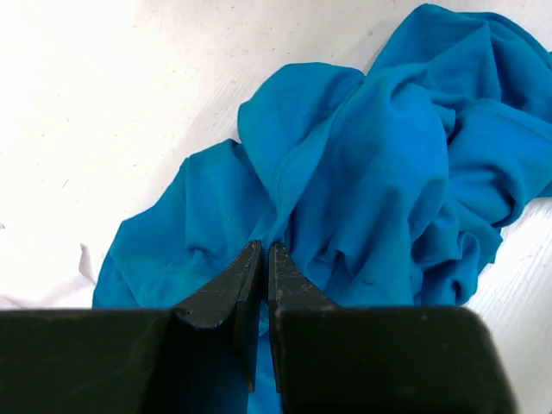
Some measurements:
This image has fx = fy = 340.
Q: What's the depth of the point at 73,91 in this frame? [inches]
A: 13.9 in.
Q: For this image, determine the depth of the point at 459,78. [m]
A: The depth is 0.205 m.
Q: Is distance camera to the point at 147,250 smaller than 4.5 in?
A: no
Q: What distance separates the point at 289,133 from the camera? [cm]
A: Maybe 20.6 cm.
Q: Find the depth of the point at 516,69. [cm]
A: 20.7 cm, roughly.
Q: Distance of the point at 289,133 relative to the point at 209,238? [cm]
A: About 8.6 cm.
